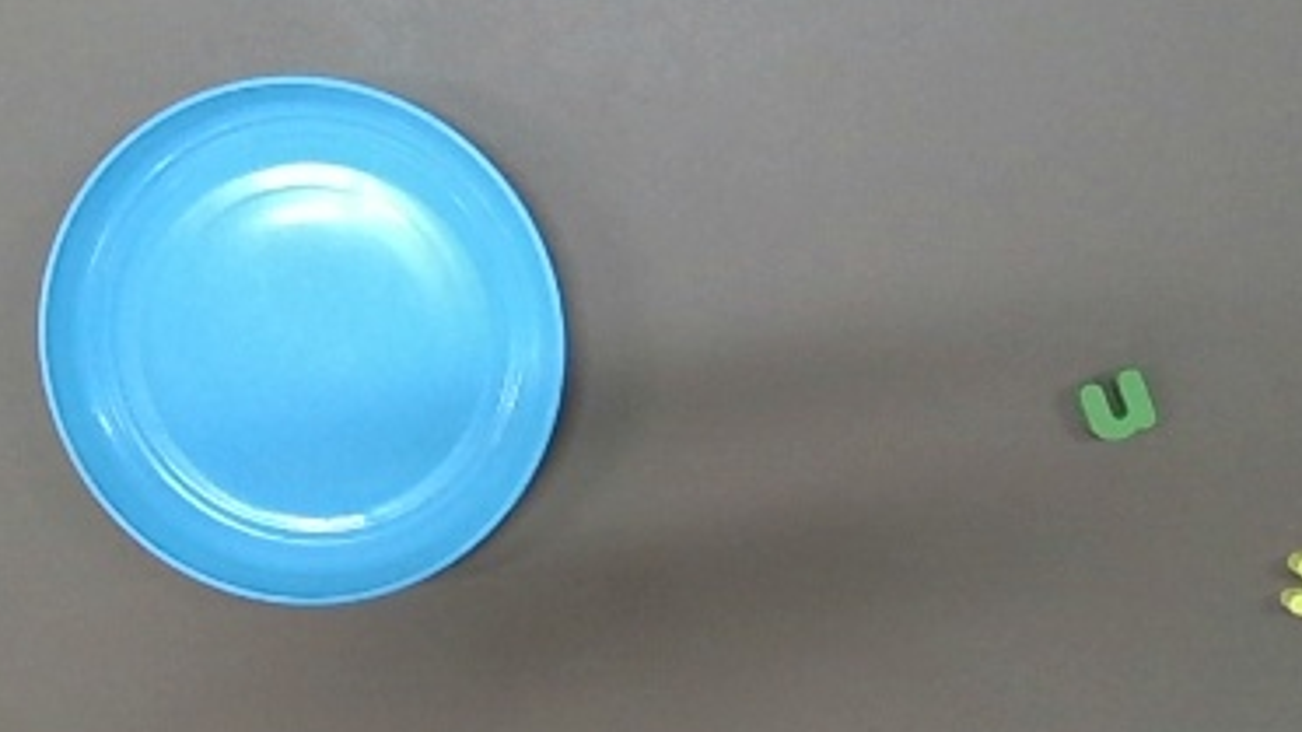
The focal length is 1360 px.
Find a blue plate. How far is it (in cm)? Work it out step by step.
Location: (302, 302)
Opposite edges: (183, 103), (420, 576)
Span in the image = sqrt((420 - 183)^2 + (576 - 103)^2) = 529 px
Physical span ≈ 19.9 cm
Depth = focal length * physical span / span in the image = 1360 * 19.9 / 529 = 51.2 cm
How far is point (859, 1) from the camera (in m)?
0.488
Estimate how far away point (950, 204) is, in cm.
49.8
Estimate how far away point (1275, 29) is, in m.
0.477
